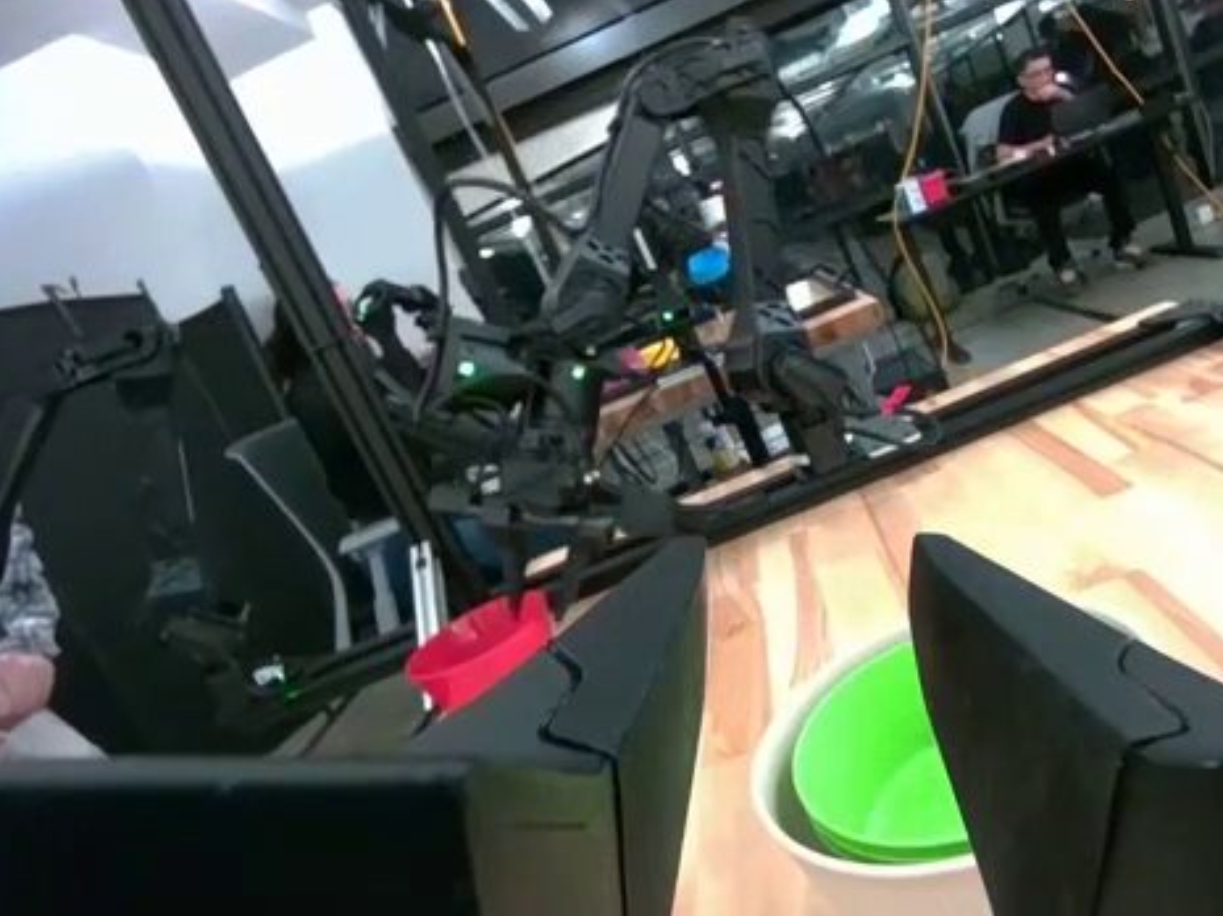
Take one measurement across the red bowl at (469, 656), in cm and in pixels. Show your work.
Physical span: about 11.3 cm
Opposite edges: (425, 690), (546, 598)
Span in the image = sqrt((546 - 425)^2 + (690 - 598)^2) = 152 px
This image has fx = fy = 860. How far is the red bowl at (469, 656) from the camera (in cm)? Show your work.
Depth = focal length * physical span / span in the image = 860 * 11.3 / 152 = 63.9 cm
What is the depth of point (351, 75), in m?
3.53
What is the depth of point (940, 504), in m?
0.66
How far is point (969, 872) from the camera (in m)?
0.24
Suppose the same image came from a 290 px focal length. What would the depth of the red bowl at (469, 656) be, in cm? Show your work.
Depth = focal length * physical span / span in the image = 290 * 11.3 / 152 = 21.6 cm
